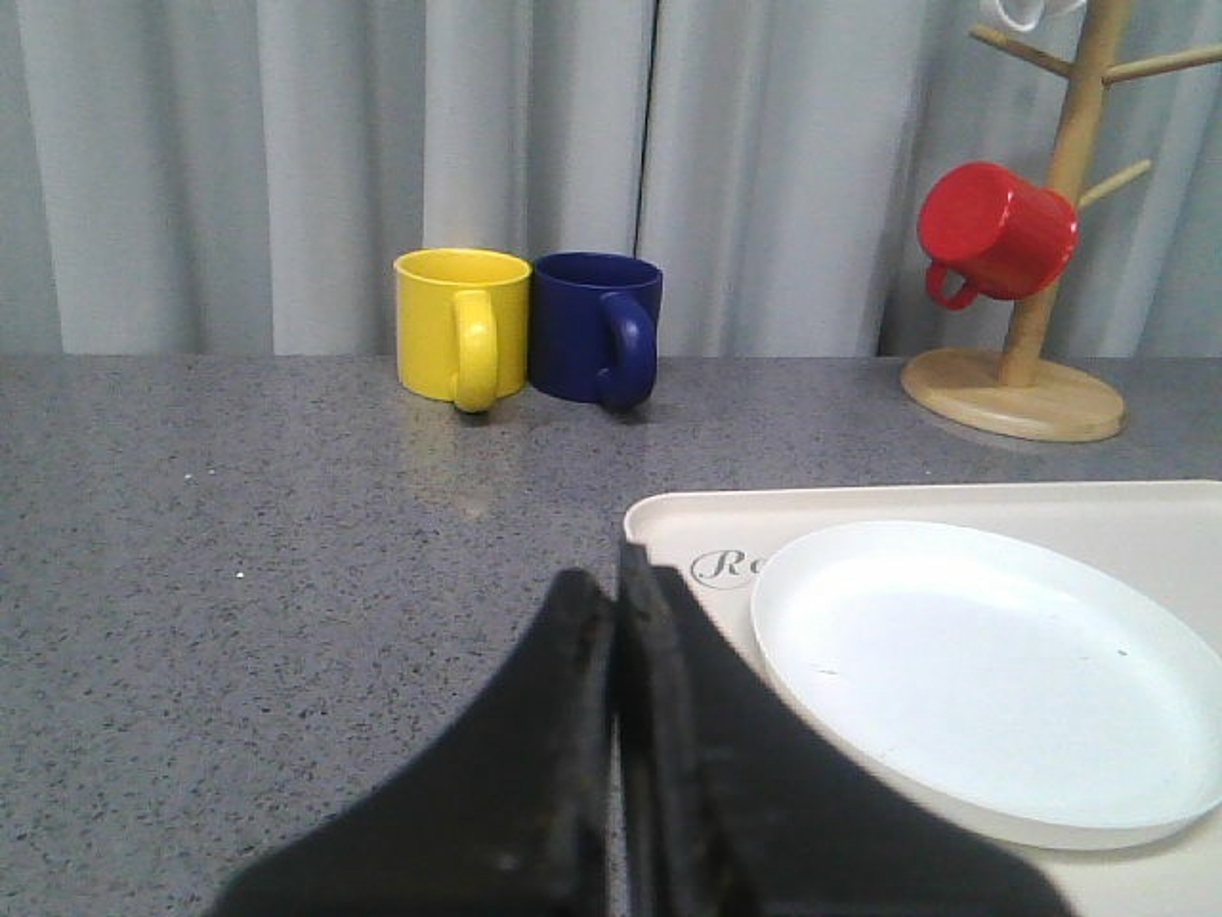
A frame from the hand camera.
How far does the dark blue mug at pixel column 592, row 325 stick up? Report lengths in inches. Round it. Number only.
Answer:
3
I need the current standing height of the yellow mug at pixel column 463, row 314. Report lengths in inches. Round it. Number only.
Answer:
3
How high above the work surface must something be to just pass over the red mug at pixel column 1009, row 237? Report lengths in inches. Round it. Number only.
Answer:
6
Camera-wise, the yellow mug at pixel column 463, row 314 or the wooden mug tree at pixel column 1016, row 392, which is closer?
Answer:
yellow mug
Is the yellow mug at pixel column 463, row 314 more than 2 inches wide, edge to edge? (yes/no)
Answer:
yes
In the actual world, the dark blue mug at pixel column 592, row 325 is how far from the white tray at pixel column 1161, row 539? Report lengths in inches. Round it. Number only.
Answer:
13
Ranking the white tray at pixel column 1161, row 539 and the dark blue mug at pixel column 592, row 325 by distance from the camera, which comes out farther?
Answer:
dark blue mug
